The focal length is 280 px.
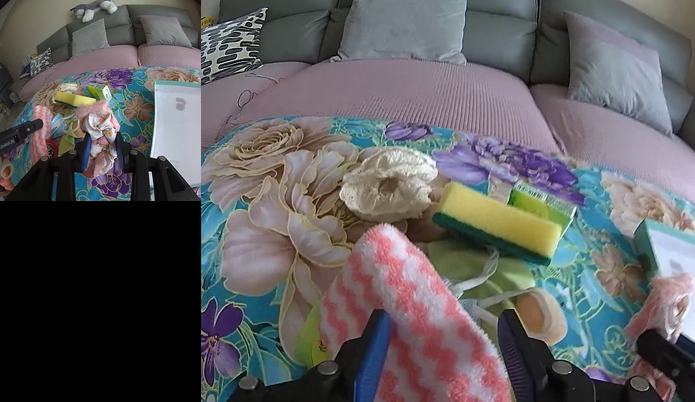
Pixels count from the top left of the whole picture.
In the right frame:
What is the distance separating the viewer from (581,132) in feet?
1.788

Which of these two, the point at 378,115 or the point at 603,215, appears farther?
the point at 378,115

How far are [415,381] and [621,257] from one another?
27.1cm

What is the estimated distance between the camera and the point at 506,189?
324mm

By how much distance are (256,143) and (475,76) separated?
1.789ft

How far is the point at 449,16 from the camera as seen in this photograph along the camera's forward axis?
0.725 meters

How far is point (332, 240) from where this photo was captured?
23.5 cm

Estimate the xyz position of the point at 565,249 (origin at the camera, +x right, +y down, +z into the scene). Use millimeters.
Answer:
(123, 47, 264)

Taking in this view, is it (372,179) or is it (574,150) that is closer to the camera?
(372,179)

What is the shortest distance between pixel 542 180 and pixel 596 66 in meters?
0.606

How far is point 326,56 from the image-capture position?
35.15 inches

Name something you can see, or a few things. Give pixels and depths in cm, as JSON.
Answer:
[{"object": "grey sofa", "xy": [488, 29], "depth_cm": 81.2}, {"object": "striped towel", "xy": [426, 341], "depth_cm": 11.1}]

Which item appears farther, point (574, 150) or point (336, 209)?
point (574, 150)

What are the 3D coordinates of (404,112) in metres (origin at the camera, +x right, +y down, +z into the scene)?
(-0.075, -0.158, 0.464)

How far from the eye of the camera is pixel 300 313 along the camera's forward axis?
7.14 inches

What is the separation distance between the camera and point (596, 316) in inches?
8.23

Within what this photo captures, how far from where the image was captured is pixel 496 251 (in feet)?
0.696

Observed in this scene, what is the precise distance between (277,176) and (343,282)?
0.741 feet
